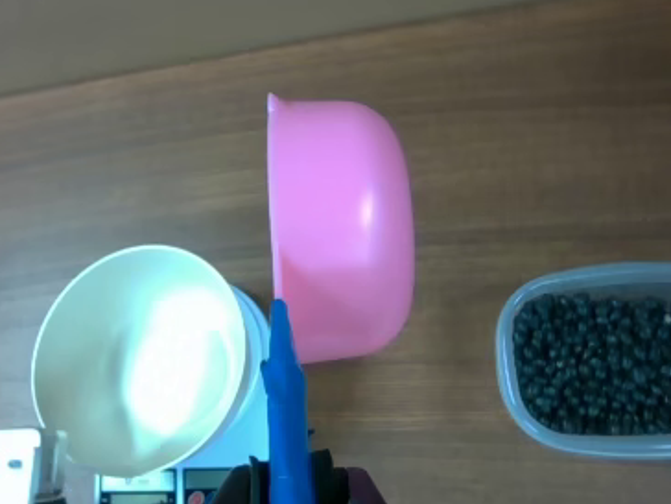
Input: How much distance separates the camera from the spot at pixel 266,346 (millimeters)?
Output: Looks like 475 millimeters.
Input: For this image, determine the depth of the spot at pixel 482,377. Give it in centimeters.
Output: I'd estimate 46.6 centimeters.
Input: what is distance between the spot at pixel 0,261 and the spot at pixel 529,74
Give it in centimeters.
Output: Roughly 54.7 centimeters in a straight line.
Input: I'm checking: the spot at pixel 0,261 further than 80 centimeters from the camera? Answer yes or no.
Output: no
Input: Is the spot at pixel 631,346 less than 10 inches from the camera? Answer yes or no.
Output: no
